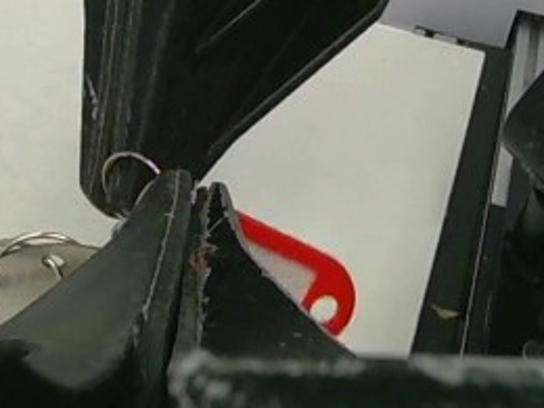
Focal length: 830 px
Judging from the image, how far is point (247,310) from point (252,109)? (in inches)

3.7 inches

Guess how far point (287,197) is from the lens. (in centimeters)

58.0 centimeters

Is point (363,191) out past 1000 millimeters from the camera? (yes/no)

no

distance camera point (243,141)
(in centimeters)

61.8 centimeters

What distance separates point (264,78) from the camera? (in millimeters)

177 millimeters

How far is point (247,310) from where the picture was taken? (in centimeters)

8.9 centimeters

